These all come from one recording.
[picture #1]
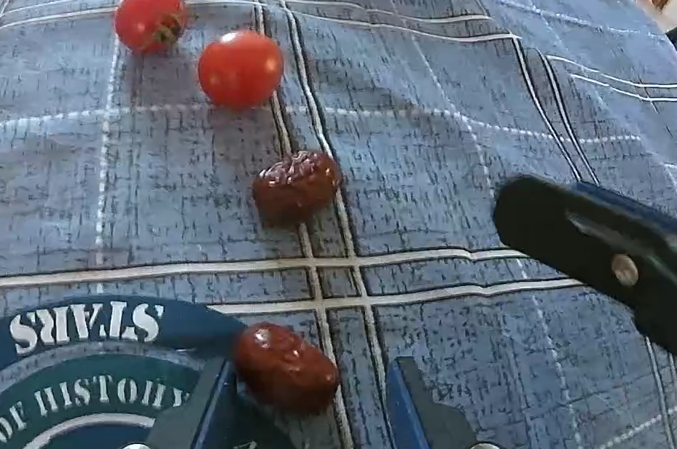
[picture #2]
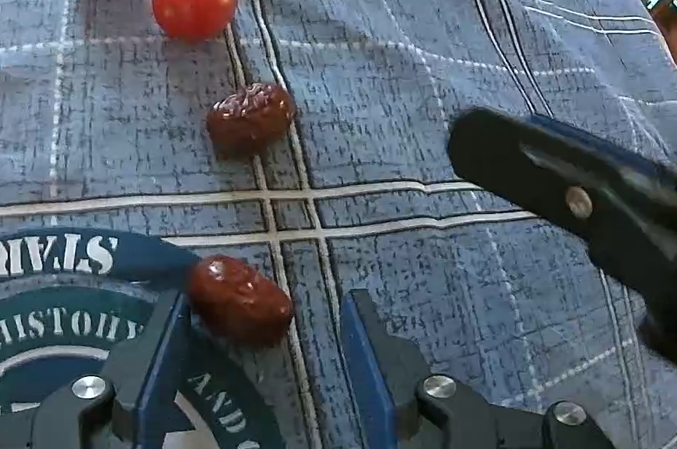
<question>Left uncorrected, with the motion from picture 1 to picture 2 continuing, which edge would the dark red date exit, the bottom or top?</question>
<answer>Top.</answer>
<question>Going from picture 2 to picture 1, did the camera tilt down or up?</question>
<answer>Up.</answer>
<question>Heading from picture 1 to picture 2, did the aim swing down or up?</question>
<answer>Down.</answer>
